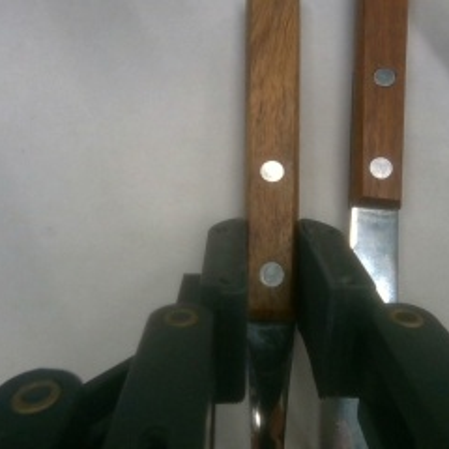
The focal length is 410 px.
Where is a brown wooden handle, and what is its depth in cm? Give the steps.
Location: (380, 30)
Opposite edges: (352, 103), (402, 104)
Apparent size = sqrt((402 - 352)^2 + (104 - 103)^2) = 50 px
Actual size ≈ 1.3 cm
Distance = focal length * actual size / apparent size = 410 * 1.3 / 50 = 10.7 cm
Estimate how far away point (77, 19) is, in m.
0.129
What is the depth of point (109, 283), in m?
0.112
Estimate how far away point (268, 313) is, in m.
0.087
